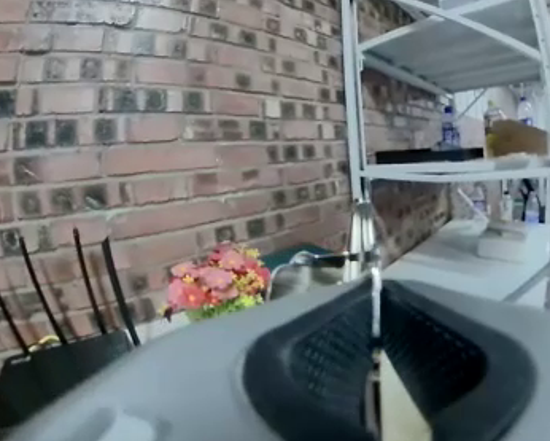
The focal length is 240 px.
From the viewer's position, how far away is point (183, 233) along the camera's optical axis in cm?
54.9

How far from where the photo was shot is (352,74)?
0.624 meters

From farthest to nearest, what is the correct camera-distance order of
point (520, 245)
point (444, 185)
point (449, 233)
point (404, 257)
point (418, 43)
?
point (444, 185), point (449, 233), point (404, 257), point (520, 245), point (418, 43)

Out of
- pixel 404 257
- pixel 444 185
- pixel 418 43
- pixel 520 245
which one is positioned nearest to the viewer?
pixel 418 43

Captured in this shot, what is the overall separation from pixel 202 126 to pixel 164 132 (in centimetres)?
8.2

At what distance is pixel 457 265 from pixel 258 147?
0.800 m

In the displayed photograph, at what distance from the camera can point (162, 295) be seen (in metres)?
0.546

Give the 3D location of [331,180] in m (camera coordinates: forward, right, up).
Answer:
(0.724, 0.169, 0.120)

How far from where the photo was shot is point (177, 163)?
1.702 ft

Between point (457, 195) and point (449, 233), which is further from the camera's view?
point (457, 195)

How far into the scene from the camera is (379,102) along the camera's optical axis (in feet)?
2.549

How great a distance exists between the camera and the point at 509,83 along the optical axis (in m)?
0.675

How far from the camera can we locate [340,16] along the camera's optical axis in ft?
2.047

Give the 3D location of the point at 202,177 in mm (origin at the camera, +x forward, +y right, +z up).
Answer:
(549, -161, 89)

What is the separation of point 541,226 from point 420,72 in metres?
1.016

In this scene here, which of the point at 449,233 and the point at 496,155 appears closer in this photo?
the point at 496,155

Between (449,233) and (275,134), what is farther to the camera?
(449,233)

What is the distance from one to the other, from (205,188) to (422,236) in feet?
3.269

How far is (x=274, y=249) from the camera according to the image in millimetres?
661

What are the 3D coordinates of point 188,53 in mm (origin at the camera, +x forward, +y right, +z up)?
(474, -218, 347)

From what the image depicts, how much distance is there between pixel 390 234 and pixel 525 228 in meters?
0.587

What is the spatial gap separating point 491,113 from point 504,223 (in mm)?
531

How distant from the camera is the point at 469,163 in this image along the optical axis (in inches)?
16.76
